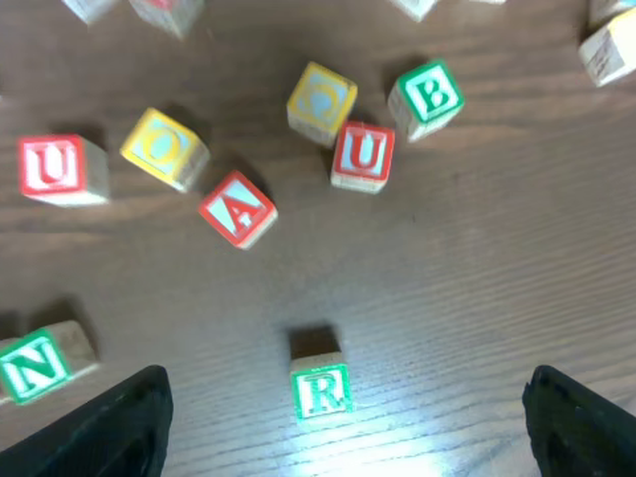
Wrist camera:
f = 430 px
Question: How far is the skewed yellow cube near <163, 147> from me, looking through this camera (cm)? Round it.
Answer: 22 centimetres.

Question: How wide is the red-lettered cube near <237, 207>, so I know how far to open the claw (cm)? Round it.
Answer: 3 centimetres.

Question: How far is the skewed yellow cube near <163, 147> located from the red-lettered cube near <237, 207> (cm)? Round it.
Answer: 5 centimetres.

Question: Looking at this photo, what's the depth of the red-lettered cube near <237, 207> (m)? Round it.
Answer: 0.23 metres.

